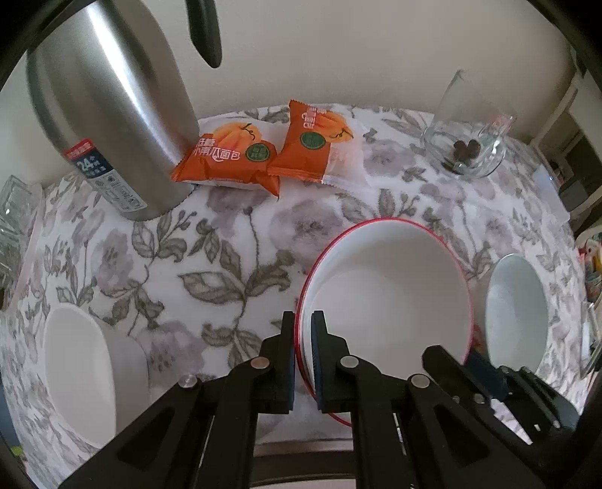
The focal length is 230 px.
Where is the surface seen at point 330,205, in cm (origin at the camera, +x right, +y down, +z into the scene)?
(2.6, -4.6, 19.8)

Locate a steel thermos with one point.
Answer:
(105, 105)

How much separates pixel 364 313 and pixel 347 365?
7.7 cm

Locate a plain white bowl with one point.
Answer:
(75, 376)

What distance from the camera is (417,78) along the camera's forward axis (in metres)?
0.23

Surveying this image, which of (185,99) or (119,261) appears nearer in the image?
(185,99)

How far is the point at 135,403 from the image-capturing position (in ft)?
0.45

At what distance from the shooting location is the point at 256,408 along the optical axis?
0.209 ft

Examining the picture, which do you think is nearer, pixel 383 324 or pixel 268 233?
pixel 383 324

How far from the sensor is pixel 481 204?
8.15 inches

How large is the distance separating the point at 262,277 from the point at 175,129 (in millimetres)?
144

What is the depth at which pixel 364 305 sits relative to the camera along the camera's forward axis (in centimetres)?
14.8

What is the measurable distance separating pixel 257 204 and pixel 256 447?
0.601 ft

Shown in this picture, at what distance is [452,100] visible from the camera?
153 mm

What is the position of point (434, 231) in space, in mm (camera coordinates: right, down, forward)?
(128, -27, 194)

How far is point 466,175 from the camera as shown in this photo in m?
0.22

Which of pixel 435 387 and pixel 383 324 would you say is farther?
pixel 383 324

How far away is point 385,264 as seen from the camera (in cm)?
14.5

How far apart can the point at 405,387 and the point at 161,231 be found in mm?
222
